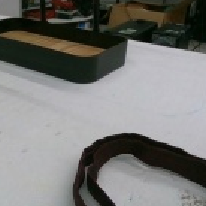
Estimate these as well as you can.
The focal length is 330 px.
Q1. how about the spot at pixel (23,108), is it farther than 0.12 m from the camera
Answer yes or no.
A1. yes

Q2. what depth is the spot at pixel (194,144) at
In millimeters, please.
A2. Roughly 251 mm.

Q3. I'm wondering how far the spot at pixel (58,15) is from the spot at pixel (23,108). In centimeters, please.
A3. About 272.6 cm, straight-line.

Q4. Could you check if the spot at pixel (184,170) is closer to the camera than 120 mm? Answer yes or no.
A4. no

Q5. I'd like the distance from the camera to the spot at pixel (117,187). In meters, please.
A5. 0.200 m.

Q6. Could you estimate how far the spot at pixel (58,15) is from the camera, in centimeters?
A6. Somewhere near 286.8 cm.

